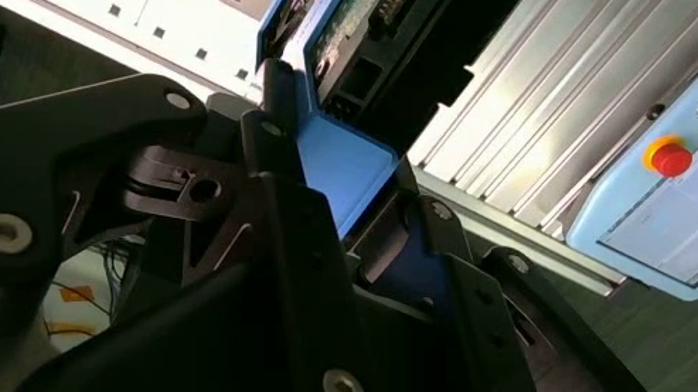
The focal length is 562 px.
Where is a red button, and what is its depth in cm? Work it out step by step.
Pixel: (670, 159)
Opposite edges: (657, 149), (685, 170)
Span in the image = sqrt((685 - 657)^2 + (170 - 149)^2) = 35 px
True span: about 2.9 cm
Distance = focal length * true span / span in the image = 562 * 2.9 / 35 = 46.6 cm
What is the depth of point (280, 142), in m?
0.117
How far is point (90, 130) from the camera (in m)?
0.092
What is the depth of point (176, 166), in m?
0.107
